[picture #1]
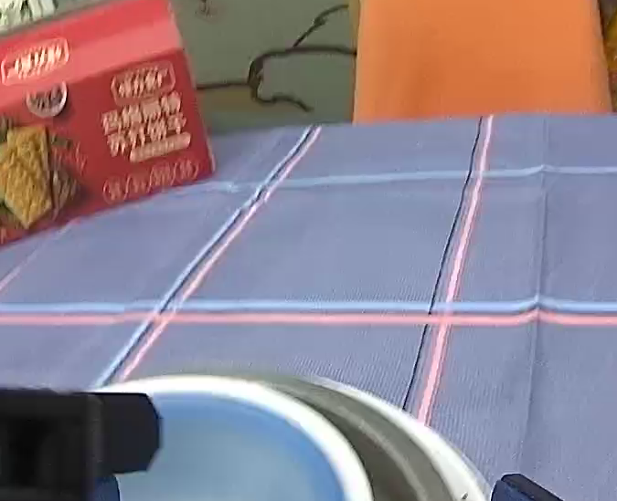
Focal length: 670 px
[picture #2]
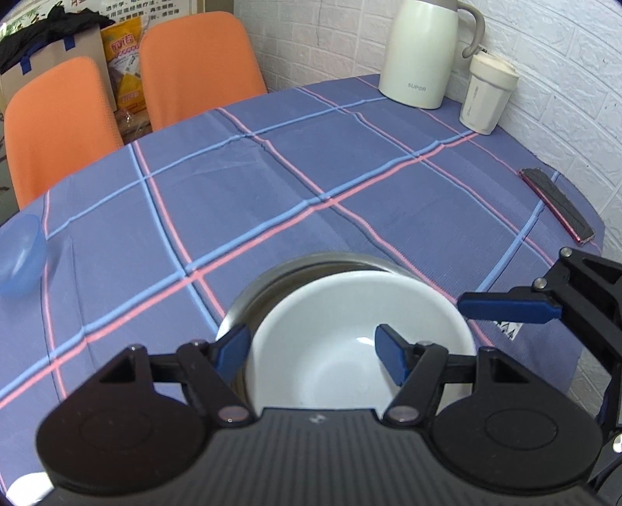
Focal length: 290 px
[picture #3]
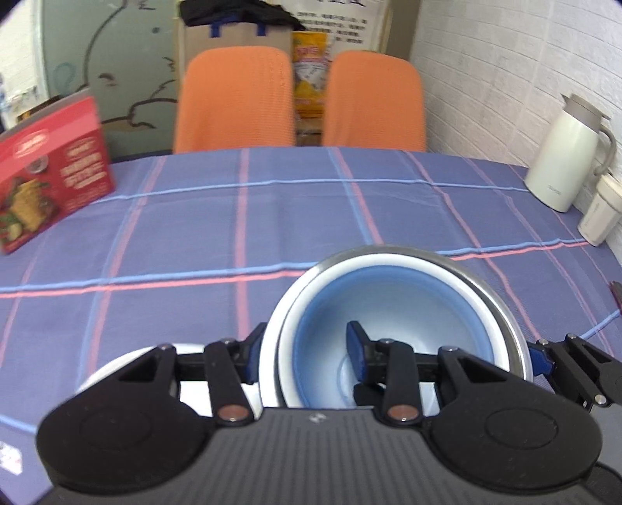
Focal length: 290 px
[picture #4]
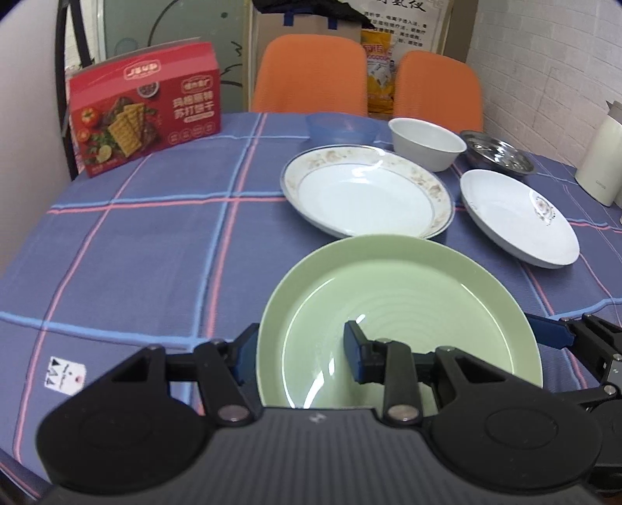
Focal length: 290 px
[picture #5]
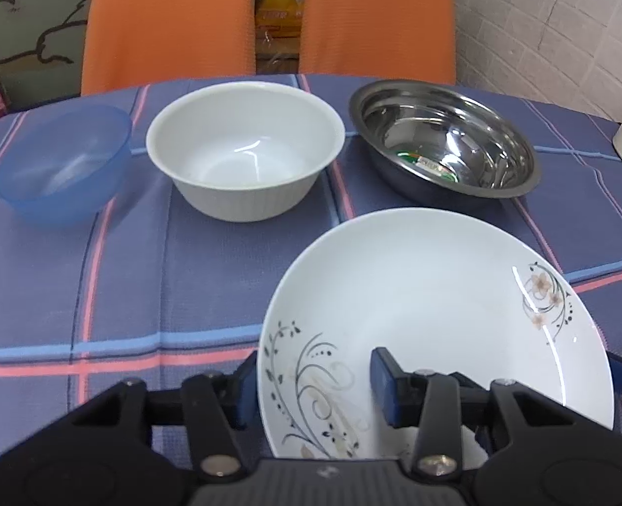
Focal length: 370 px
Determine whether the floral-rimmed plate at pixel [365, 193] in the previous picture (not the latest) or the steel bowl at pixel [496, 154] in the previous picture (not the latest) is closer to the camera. the floral-rimmed plate
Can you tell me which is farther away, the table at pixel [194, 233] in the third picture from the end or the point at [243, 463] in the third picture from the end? the table at pixel [194, 233] in the third picture from the end
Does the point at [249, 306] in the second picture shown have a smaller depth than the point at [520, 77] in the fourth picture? yes
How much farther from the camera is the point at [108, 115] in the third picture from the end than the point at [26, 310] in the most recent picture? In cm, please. 86.9 centimetres
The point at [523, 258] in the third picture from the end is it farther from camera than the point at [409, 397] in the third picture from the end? yes
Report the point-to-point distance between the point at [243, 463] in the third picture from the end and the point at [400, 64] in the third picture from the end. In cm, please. around 105.8 centimetres
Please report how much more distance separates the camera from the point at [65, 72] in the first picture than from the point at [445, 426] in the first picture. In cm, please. around 22.8 centimetres
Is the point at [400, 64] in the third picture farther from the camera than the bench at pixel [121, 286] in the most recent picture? yes
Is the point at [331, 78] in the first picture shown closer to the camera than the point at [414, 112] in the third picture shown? no
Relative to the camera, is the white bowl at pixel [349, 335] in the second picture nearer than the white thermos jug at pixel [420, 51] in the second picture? yes
